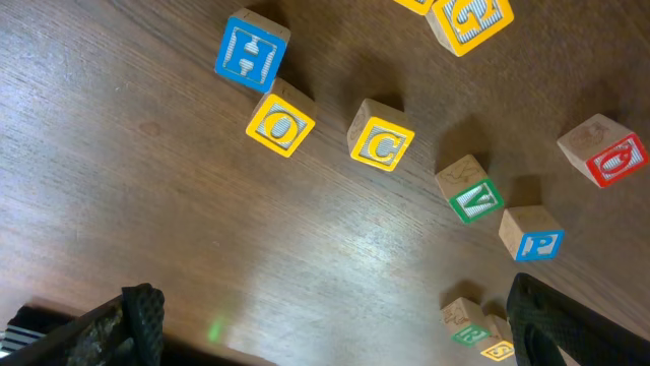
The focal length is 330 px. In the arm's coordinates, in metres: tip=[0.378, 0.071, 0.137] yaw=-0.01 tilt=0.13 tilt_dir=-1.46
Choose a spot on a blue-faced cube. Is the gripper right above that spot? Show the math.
Blue-faced cube: at (531, 233)
Going straight down, the gripper lands at: (322, 112)
Gap right in the image ≈ 0.155 m
Gap up in the image ≈ -0.081 m
Image right, in the arm's axes = (cos(yaw), sin(yaw)) = (cos(-0.01), sin(-0.01)) = (1.000, -0.010)
Image up, in the arm's axes = (-sin(yaw), cos(yaw)) = (0.010, 1.000)
Move = gap right · image right + gap up · image up = 0.155 · (1.000, -0.010) + (-0.081) · (0.010, 1.000) = (0.154, -0.083) m
New position = tip + move = (0.378, 0.071) + (0.154, -0.083) = (0.532, -0.012) m
Length of the move = √(0.154² + (-0.083)²) = 0.175 m
Lined up (within 0.02 m)? 0.175 ≥ 0.02, so no
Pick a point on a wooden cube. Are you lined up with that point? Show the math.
Wooden cube: at (468, 188)
Going straight down, the gripper lands at: (322, 112)
Gap right in the image ≈ 0.096 m
Gap up in the image ≈ -0.041 m
Image right, in the arm's axes = (cos(yaw), sin(yaw)) = (cos(-0.01), sin(-0.01)) = (1.000, -0.010)
Image up, in the arm's axes = (-sin(yaw), cos(yaw)) = (0.010, 1.000)
Move = gap right · image right + gap up · image up = 0.096 · (1.000, -0.010) + (-0.041) · (0.010, 1.000) = (0.096, -0.042) m
New position = tip + move = (0.378, 0.071) + (0.096, -0.042) = (0.474, 0.029) m
Length of the move = √(0.096² + (-0.042)²) = 0.105 m
Lined up (within 0.02 m)? 0.105 ≥ 0.02, so no
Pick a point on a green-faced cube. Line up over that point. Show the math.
Green-faced cube: at (463, 319)
Going straight down, the gripper lands at: (322, 112)
Gap right in the image ≈ 0.138 m
Gap up in the image ≈ -0.204 m
Image right, in the arm's axes = (cos(yaw), sin(yaw)) = (cos(-0.01), sin(-0.01)) = (1.000, -0.010)
Image up, in the arm's axes = (-sin(yaw), cos(yaw)) = (0.010, 1.000)
Move = gap right · image right + gap up · image up = 0.138 · (1.000, -0.010) + (-0.204) · (0.010, 1.000) = (0.136, -0.205) m
New position = tip + move = (0.378, 0.071) + (0.136, -0.205) = (0.514, -0.134) m
Length of the move = √(0.136² + (-0.205)²) = 0.246 m
Lined up already (within 0.02 m)? 0.246 ≥ 0.02, so no
